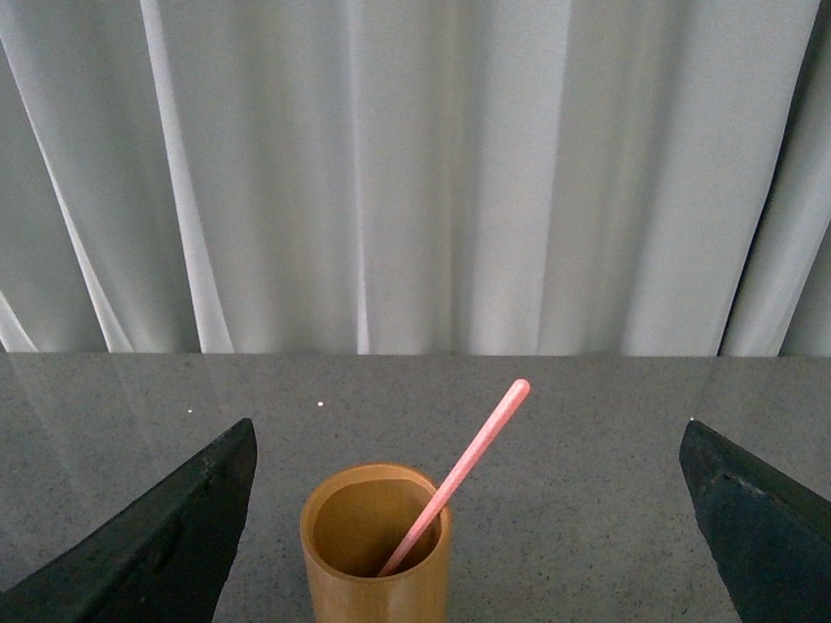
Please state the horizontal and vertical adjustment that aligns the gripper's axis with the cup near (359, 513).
Left by 4.3 cm / down by 19.2 cm
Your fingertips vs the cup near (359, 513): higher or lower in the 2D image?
Higher
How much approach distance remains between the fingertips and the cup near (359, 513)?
13.8 cm
